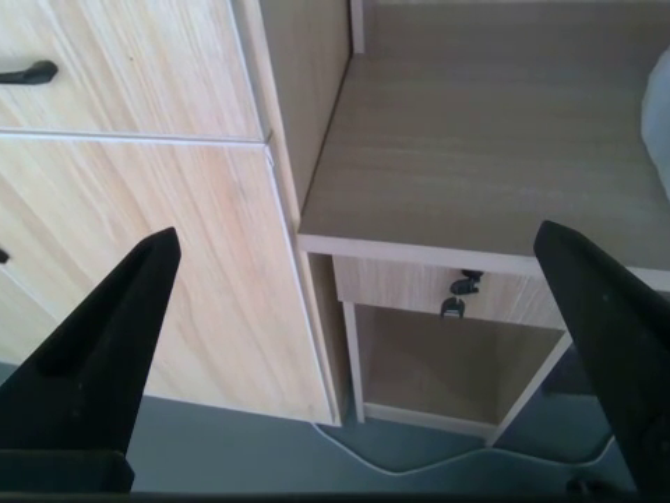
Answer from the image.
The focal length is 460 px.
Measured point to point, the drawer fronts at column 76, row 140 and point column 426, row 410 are 78.1 cm apart.
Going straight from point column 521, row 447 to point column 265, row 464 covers 54.6 cm.
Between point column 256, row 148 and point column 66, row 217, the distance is 26.6 cm.
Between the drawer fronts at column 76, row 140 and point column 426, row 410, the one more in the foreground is the drawer fronts at column 76, row 140.
